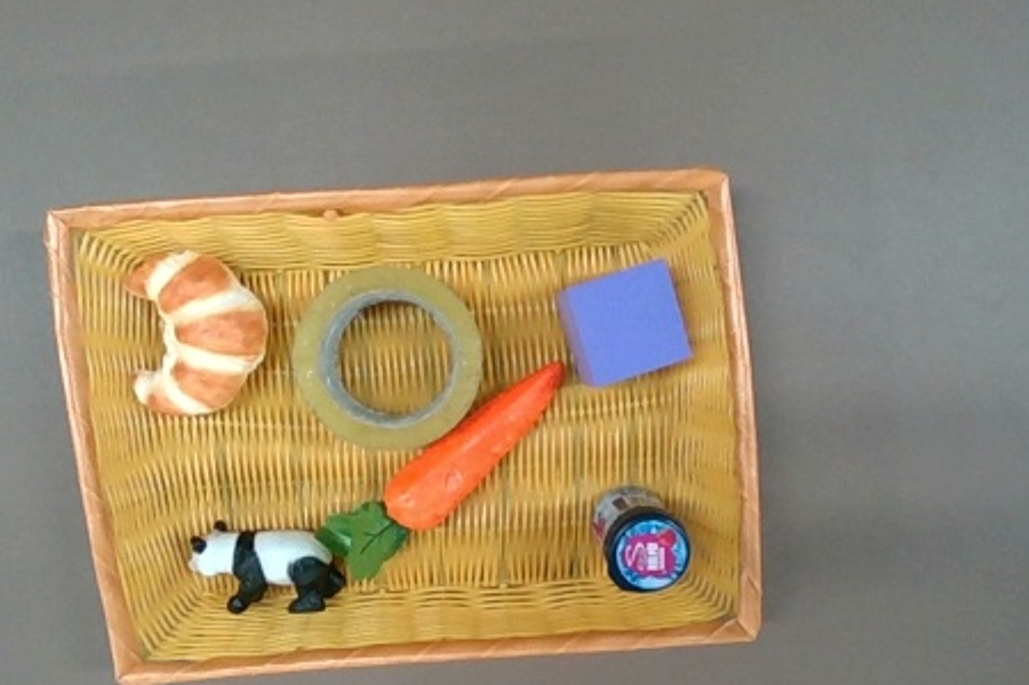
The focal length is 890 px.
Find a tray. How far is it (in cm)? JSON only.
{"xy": [507, 580], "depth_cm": 59.4}
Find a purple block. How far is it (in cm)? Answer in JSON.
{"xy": [619, 317], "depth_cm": 51.8}
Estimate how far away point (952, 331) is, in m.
0.592
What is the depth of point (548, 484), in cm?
58.9
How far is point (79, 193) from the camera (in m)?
0.561
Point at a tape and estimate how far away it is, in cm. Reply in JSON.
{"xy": [370, 287], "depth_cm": 52.5}
